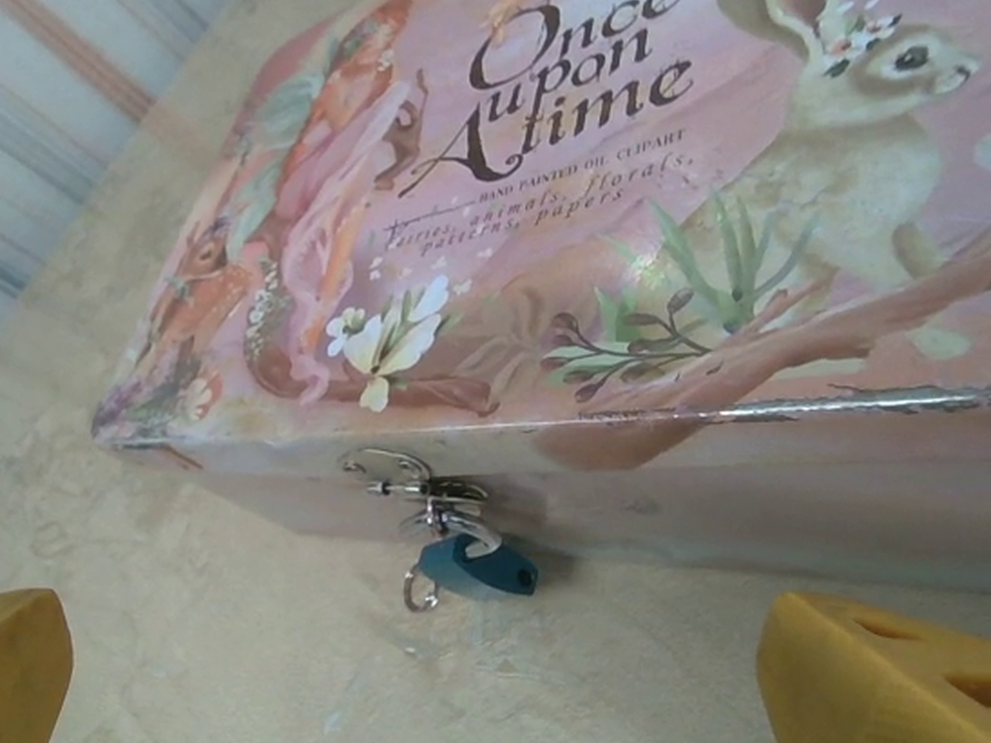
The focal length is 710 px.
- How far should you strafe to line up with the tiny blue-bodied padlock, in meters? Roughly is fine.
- Close to 0.02m to the right.
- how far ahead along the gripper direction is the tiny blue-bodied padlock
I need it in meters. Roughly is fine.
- 0.07m ahead.
